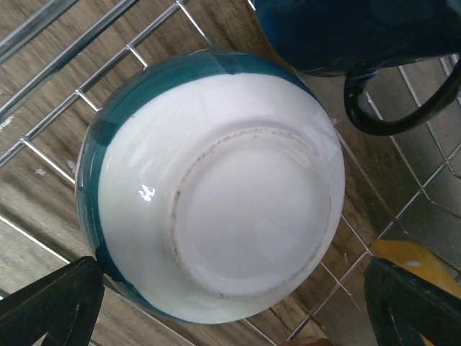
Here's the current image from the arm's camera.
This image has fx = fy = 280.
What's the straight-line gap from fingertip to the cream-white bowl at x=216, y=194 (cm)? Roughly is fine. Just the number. 3
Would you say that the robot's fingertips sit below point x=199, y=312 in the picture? no
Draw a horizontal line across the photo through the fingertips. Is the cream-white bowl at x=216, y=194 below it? no
